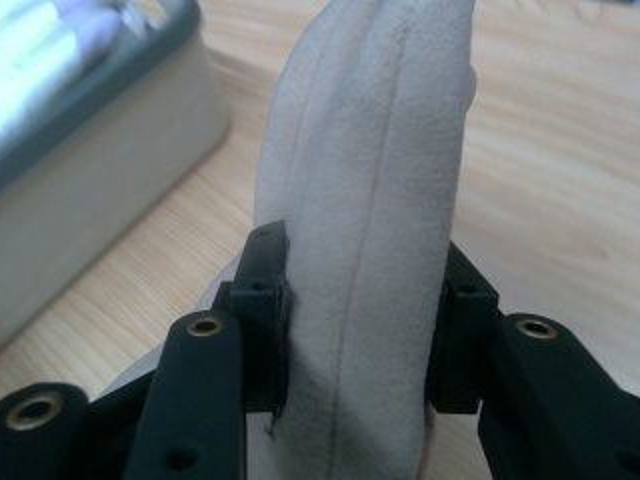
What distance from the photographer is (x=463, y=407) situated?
8.0 centimetres

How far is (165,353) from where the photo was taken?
0.064 m

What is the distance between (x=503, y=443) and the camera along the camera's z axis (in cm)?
6.5

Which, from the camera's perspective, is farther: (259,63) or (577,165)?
(259,63)

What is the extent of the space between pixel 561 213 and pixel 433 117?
0.581 ft

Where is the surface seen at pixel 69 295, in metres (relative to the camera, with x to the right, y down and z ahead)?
(-0.139, 0.031, 0.235)

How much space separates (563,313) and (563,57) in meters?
0.172

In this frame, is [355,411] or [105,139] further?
[105,139]

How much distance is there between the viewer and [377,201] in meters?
0.072

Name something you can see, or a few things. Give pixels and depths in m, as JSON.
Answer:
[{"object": "glove", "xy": [379, 151], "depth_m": 0.071}, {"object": "bin", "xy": [29, 219], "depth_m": 0.195}]

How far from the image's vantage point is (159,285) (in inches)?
9.02

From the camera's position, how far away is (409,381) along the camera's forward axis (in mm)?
75

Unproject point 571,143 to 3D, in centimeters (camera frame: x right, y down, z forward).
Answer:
(13.4, -5.2, 23.7)

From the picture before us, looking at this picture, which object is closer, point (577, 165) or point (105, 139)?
point (105, 139)

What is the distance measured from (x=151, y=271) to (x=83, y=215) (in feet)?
0.148

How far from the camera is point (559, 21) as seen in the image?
0.291m

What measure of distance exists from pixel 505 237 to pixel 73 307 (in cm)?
22.7

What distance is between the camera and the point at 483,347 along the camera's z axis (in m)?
0.075
